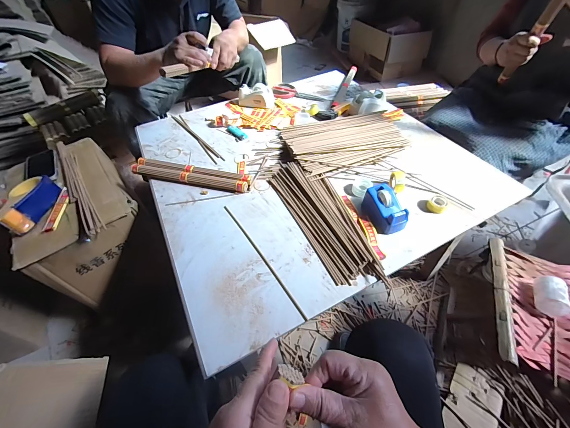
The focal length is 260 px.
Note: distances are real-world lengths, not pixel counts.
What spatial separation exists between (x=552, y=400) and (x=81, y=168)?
1.232 meters

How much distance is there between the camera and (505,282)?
0.589 metres

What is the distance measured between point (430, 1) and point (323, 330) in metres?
2.076

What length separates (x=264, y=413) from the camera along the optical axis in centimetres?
20.1

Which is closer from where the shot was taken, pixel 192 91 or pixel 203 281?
pixel 203 281

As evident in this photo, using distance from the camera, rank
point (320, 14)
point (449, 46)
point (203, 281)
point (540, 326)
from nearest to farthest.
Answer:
point (203, 281) < point (540, 326) < point (449, 46) < point (320, 14)

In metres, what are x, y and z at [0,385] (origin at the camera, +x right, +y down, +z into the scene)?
(-0.457, 0.275, 0.421)

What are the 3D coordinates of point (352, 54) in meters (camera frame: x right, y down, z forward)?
(0.522, -1.235, 2.038)

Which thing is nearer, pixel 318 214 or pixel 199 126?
pixel 318 214

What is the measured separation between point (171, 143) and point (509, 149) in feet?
3.128

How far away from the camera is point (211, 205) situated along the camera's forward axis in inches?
24.38

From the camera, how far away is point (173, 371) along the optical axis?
424mm

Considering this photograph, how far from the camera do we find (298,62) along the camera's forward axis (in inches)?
85.87

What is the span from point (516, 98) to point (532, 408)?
2.538ft

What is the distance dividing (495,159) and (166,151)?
3.004 feet

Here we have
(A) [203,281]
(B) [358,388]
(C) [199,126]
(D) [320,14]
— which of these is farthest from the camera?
(D) [320,14]

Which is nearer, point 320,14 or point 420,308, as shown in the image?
point 420,308

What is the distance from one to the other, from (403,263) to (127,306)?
91.2cm

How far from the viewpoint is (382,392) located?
21.0 cm

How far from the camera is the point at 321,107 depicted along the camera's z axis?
901 millimetres

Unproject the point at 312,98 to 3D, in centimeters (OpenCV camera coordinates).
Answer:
(9.6, -40.4, 91.9)

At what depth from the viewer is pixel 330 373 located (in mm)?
225

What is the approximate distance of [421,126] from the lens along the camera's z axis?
79.2 cm
